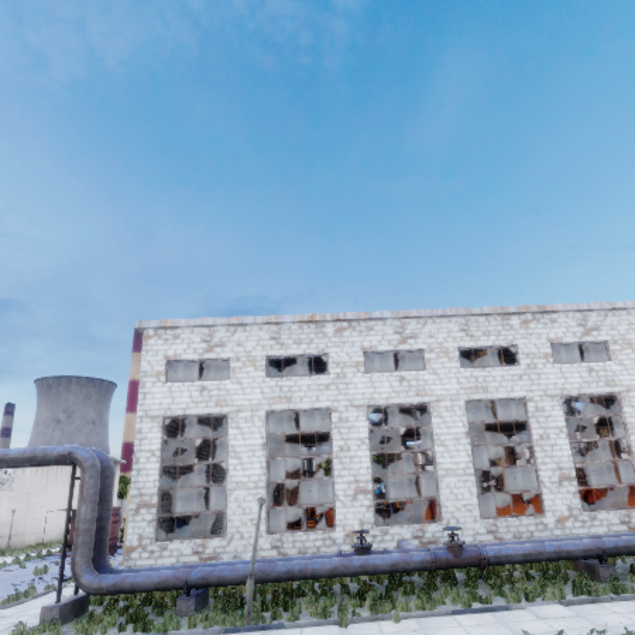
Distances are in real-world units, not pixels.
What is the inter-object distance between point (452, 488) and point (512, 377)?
232 inches

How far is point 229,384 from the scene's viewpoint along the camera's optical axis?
2064 centimetres

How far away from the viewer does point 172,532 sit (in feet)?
74.6

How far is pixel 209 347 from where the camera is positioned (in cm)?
2132

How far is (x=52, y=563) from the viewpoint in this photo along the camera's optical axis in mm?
28390

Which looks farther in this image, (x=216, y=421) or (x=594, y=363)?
(x=216, y=421)

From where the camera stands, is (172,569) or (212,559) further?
(212,559)

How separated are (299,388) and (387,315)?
5358mm

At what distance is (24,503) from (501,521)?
39340mm

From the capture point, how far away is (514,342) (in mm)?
20810

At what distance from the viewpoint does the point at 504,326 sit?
21.1m

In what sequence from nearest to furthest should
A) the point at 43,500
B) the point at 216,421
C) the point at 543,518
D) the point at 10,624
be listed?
the point at 10,624, the point at 543,518, the point at 216,421, the point at 43,500

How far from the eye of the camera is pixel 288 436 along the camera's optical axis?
36.5m

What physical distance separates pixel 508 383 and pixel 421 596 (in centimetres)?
1113

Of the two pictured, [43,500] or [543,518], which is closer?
[543,518]

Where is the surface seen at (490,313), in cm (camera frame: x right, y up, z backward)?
(839, 5, -2116)

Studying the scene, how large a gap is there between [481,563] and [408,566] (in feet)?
7.81

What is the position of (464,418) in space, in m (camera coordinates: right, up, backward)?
(6.71, -4.66, -19.61)

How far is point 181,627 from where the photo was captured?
1190 cm

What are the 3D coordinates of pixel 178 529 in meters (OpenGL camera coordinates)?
(-6.65, -10.43, -21.88)

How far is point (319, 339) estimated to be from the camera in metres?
21.2

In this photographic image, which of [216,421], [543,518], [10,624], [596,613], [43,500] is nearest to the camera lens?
[596,613]

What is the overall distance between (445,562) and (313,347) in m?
10.7
